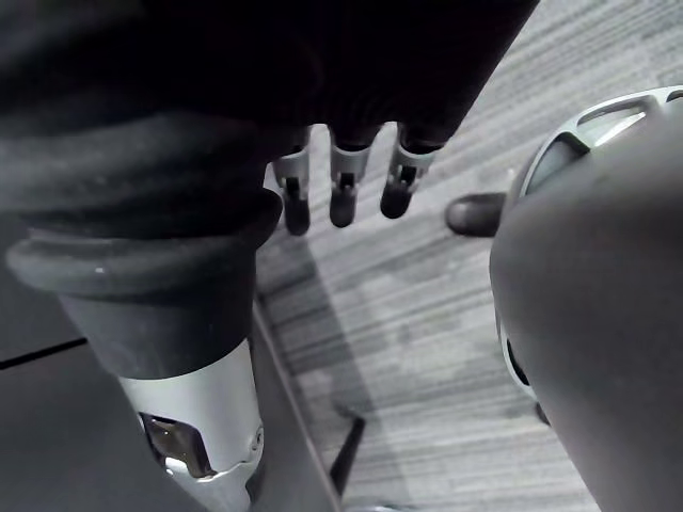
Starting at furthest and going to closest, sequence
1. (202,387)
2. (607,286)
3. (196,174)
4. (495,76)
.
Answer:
(495,76) → (607,286) → (202,387) → (196,174)

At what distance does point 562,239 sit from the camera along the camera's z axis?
151mm

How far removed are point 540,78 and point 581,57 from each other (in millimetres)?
53

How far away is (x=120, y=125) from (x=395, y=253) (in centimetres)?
56.8

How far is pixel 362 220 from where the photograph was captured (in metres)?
0.602

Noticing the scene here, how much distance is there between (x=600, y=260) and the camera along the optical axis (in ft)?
0.419

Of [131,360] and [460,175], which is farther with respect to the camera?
[460,175]

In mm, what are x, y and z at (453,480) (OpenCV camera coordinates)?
(226, 406, 616)

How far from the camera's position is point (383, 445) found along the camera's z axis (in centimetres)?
66.0

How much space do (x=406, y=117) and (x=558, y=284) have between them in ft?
0.389

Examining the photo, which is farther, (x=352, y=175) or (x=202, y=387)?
(x=352, y=175)

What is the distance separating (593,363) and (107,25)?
170 mm

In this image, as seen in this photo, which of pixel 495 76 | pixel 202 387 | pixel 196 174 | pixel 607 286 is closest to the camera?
pixel 196 174

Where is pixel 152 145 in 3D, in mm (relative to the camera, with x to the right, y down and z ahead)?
(-23, -16, 41)

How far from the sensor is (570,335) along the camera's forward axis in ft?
0.461

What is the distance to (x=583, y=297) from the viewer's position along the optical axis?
0.440 feet

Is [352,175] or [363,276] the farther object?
[363,276]

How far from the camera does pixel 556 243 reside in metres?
0.155

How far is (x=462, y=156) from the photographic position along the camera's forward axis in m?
0.521

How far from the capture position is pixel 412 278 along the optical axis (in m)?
0.585

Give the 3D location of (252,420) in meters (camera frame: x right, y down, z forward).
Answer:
(-0.022, 0.040, 0.085)

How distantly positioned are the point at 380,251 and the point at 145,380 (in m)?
0.553

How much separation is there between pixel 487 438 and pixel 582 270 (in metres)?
0.566
